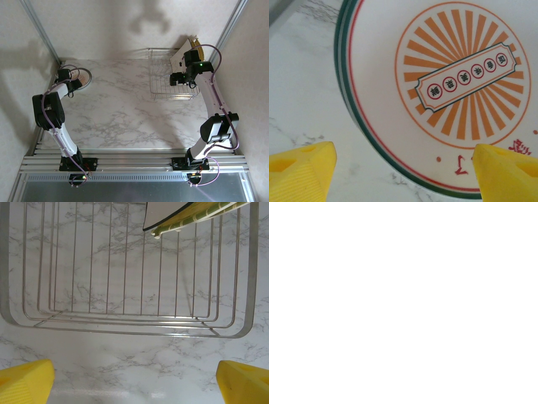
Operator: How far should I advance the hand so its fingertips are level with the whitish square plate at pixel (x=163, y=214), in meters? Format: JSON
Robot: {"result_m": 0.199}
Operator: Determine the lateral and vertical displacement of the end effector required to align it with the whitish square plate at pixel (x=163, y=214) in the gripper's frame. Report lengths in meters. Format: JSON Use signs: + is right and up.
Robot: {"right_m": 0.040, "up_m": 0.090}
Operator: Looking at the image, is the striped plate at pixel (x=197, y=217) situated on the gripper's left or right? Format: JSON
Robot: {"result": "right"}
Operator: How far is the striped plate at pixel (x=197, y=217) from where the picture was taken, in meters? Format: JSON
Robot: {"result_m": 0.214}
